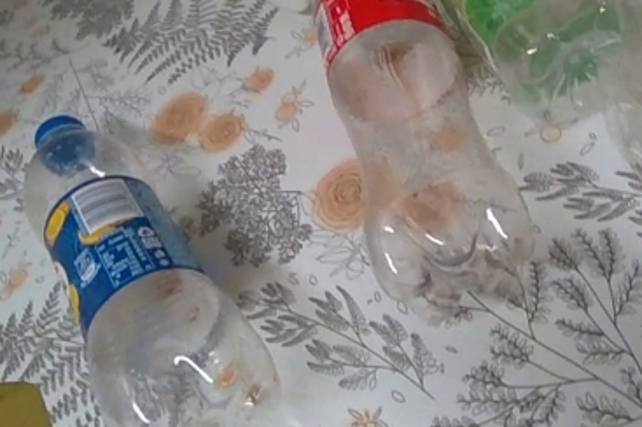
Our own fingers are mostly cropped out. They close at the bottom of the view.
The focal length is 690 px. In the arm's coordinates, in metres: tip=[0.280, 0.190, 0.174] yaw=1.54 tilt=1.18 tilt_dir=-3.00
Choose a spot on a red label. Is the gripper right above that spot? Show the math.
Red label: at (383, 11)
Where the gripper would land: below the image
Offset right in the image ≈ -0.035 m
Offset up in the image ≈ 0.212 m
Image right, in the arm's axes = (cos(yaw), sin(yaw)) = (cos(1.54), sin(1.54)) = (0.031, 1.000)
Image up, in the arm's axes = (-sin(yaw), cos(yaw)) = (-1.000, 0.031)
Move = offset right * image right + offset up * image up = -0.035 * (0.031, 1.000) + 0.212 * (-1.000, 0.031) = (-0.213, -0.028) m
Target = tip + move = (0.280, 0.190) + (-0.213, -0.028) = (0.067, 0.162) m
Distance to move = sqrt((-0.213)^2 + (-0.028)^2) = 0.215 m
Lined up (within 0.02 m)? 0.215 >= 0.02, so no
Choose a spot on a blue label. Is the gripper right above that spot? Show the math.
Blue label: at (126, 244)
Where the gripper would land: below the image
Offset right in the image ≈ -0.156 m
Offset up in the image ≈ 0.125 m
Image right, in the arm's axes = (cos(yaw), sin(yaw)) = (cos(1.54), sin(1.54)) = (0.031, 1.000)
Image up, in the arm's axes = (-sin(yaw), cos(yaw)) = (-1.000, 0.031)
Move = offset right * image right + offset up * image up = -0.156 * (0.031, 1.000) + 0.125 * (-1.000, 0.031) = (-0.130, -0.152) m
Target = tip + move = (0.280, 0.190) + (-0.130, -0.152) = (0.150, 0.038) m
Distance to move = sqrt((-0.130)^2 + (-0.152)^2) = 0.200 m
Lined up (within 0.02 m)? 0.200 >= 0.02, so no
